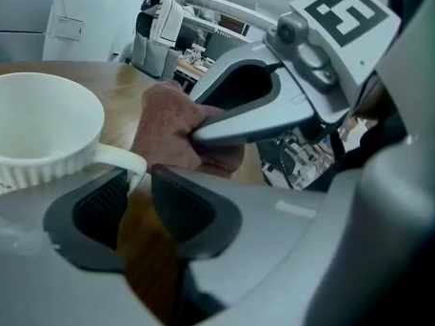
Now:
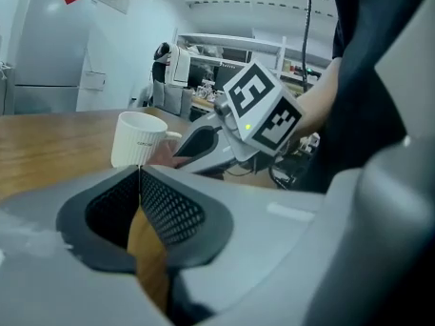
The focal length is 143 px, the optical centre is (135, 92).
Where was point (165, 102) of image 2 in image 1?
[145, 61]
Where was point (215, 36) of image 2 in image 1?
[216, 0]
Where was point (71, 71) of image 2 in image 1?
[38, 14]
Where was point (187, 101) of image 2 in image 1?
[172, 63]
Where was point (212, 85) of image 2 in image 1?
[202, 51]
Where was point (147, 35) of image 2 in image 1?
out of view
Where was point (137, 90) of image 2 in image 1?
[120, 44]
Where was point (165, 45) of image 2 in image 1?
out of view
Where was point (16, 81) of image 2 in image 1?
out of view
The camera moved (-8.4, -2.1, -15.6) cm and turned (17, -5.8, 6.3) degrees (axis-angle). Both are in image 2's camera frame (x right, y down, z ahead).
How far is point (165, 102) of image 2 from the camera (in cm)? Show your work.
In image 1: (145, 61)
Lens distortion: small
Without the rotation = (145, 61) rotated by (-17, 5.8, -6.3) degrees = (158, 102)
Parallax in x = 158 − 165 = -7 px, too small to triangulate
Depth ≈ 134.1 cm
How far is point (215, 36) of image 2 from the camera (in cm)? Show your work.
In image 1: (216, 0)
Lens distortion: too large to triangulate
Depth ≈ 231.7 cm
